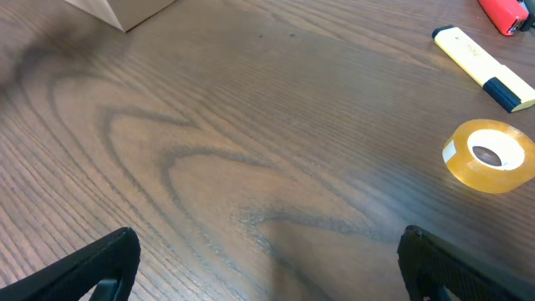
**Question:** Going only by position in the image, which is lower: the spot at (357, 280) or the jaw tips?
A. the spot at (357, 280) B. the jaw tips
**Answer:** A

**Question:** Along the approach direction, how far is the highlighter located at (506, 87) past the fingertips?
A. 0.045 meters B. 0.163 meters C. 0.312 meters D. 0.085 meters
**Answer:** B

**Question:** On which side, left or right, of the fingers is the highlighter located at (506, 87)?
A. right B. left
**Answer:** A

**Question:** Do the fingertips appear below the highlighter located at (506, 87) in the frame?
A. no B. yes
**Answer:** B

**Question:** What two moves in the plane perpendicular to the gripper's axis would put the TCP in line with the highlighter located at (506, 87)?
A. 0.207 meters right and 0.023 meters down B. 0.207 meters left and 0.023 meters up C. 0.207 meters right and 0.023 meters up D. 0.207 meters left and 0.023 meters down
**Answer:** C

